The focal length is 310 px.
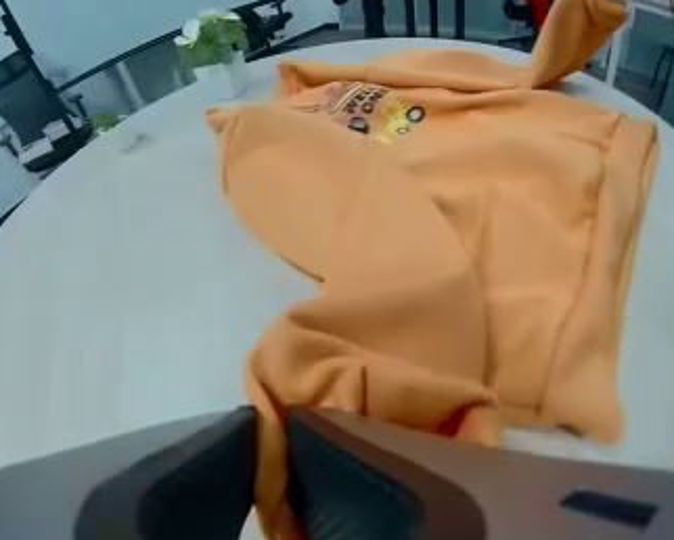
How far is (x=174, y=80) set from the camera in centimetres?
256.9

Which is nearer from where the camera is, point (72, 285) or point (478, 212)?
point (478, 212)

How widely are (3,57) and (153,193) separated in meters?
2.812

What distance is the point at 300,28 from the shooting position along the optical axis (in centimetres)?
340.0

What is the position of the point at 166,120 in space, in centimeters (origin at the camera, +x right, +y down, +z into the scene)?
(-29.5, -27.1, 47.0)

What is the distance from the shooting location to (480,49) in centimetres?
48.5

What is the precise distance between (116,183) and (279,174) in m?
0.277

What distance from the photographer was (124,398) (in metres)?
0.166

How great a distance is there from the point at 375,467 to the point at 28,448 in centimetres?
24.5

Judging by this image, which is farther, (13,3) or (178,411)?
(13,3)

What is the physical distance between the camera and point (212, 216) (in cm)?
27.2

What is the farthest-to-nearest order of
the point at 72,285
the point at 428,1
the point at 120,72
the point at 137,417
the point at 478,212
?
the point at 428,1
the point at 120,72
the point at 72,285
the point at 478,212
the point at 137,417

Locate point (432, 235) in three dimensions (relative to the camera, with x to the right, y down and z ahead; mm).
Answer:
(51, -18, 170)

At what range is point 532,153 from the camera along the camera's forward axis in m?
0.223

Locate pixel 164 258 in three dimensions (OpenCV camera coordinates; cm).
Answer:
(-14.8, -0.9, 24.5)

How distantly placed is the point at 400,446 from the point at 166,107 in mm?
672

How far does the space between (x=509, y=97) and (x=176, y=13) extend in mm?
1023

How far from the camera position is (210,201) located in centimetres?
28.7

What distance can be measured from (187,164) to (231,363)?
281 mm

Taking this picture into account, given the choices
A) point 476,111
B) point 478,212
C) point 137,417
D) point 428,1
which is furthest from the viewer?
point 428,1

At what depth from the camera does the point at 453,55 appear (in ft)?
1.136

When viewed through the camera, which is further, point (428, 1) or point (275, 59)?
point (428, 1)

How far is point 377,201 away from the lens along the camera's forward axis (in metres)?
0.191
